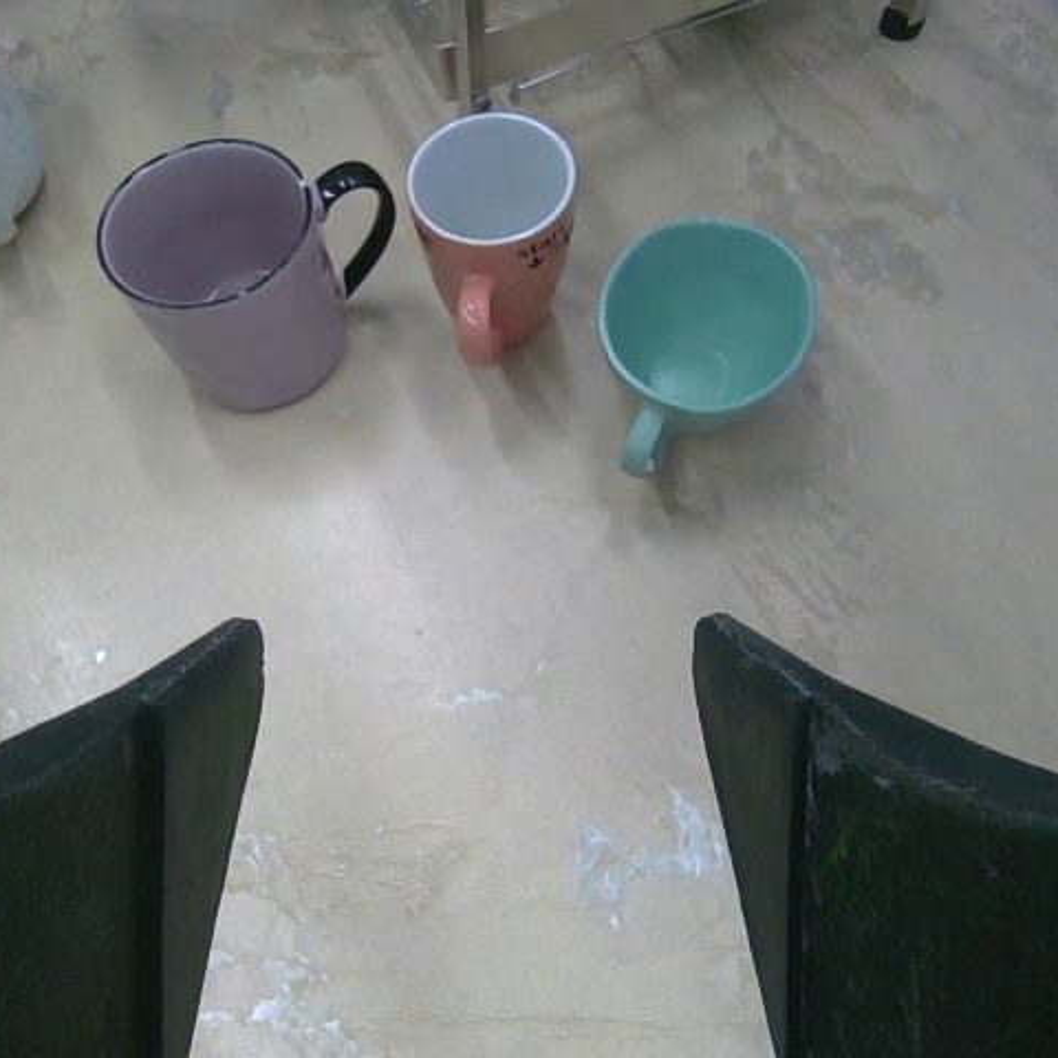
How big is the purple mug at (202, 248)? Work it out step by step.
Real size ≈ 10.5 cm
Endpoints: (105, 210), (343, 304)
Size in the image = √((343 − 105)² + (304 − 210)²) = 256 px
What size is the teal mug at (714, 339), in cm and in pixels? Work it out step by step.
Real size ≈ 8.2 cm
Endpoints: (609, 357), (813, 324)
Size in the image = √((813 − 609)² + (357 − 324)²) = 207 px
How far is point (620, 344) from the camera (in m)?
0.367
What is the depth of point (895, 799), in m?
0.077
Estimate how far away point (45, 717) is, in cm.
36.5
